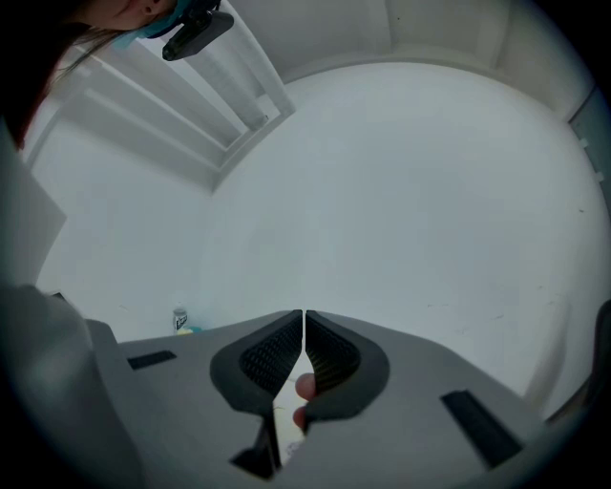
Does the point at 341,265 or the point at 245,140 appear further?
the point at 245,140

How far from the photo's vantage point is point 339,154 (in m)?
0.495

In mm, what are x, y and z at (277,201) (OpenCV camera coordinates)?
(-115, -158, 559)

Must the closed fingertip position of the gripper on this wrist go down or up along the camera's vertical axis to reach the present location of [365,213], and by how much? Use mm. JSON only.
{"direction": "up", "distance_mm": 140}

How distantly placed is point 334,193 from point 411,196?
25.0 centimetres

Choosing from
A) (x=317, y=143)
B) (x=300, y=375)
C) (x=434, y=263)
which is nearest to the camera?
(x=434, y=263)

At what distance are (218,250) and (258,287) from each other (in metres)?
0.308

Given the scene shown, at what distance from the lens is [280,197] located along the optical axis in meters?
0.557

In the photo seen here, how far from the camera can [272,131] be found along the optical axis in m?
0.676

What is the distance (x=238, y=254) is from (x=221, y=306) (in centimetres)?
26.4

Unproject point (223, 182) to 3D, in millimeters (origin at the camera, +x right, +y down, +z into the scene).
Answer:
(-477, -341, 739)

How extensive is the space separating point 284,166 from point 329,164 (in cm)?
20.1

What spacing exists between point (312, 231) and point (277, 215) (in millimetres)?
163

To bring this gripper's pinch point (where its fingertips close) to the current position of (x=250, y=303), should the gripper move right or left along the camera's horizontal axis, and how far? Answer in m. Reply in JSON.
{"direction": "left", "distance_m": 0.211}

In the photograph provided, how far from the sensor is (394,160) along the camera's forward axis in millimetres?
411

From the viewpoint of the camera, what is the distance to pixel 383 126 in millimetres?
446

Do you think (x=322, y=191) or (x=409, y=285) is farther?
(x=322, y=191)

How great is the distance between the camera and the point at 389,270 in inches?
14.54

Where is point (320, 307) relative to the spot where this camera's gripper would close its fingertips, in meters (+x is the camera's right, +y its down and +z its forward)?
(0.051, 0.150, 0.315)

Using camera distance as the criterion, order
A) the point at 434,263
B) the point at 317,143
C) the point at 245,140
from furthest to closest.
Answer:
the point at 245,140 > the point at 317,143 > the point at 434,263

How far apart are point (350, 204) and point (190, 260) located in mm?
805

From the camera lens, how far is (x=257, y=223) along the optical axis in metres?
0.577

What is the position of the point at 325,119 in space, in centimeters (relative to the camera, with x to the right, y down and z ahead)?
(9.0, -57.4, 55.9)

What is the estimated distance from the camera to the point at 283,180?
569 mm

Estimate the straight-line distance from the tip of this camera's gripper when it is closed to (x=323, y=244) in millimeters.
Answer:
358

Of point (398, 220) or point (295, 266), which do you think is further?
point (295, 266)

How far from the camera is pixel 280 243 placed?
0.517 m
